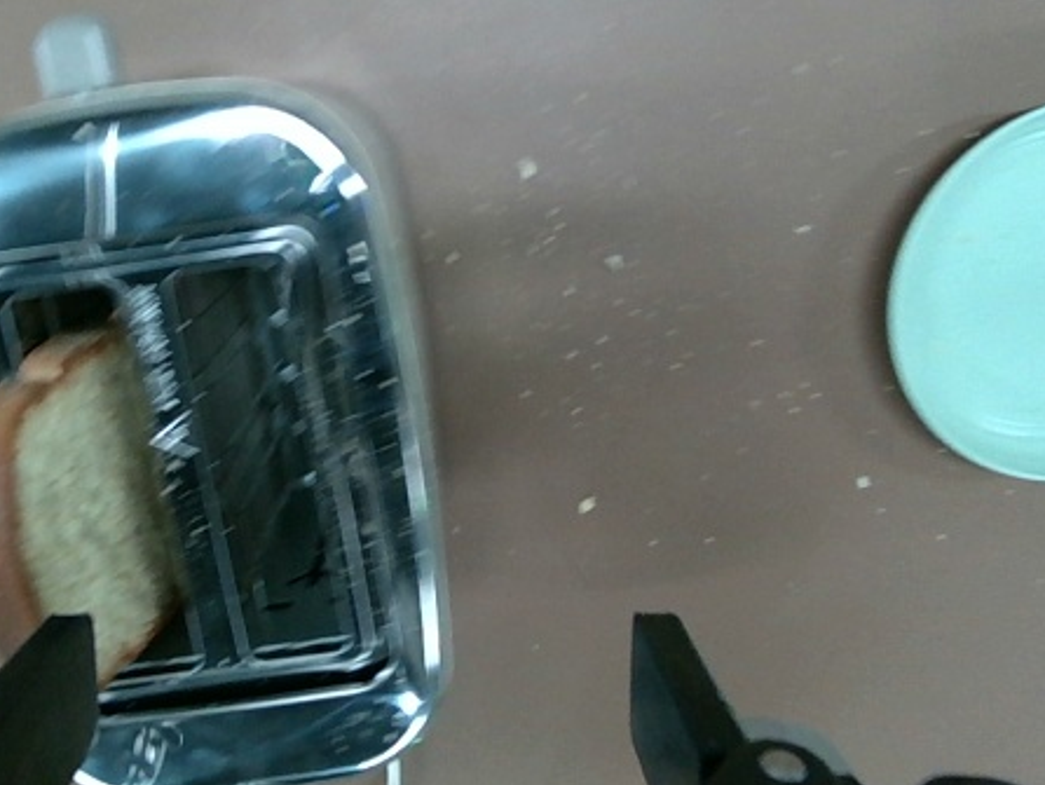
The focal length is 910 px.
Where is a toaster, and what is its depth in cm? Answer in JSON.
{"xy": [212, 214], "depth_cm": 27.5}
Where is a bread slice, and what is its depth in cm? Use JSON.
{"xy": [66, 512], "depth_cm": 27.3}
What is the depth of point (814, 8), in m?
0.439
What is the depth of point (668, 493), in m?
0.491
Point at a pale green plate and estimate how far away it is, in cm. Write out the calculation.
Pixel: (1029, 280)
Edge pixels: (1027, 115), (1027, 476)
Apparent size = 476 − 115 = 361 px
Real size ≈ 18.8 cm
Depth = focal length × real size / apparent size = 910 × 18.8 / 361 = 47.4 cm
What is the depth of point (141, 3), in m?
0.436
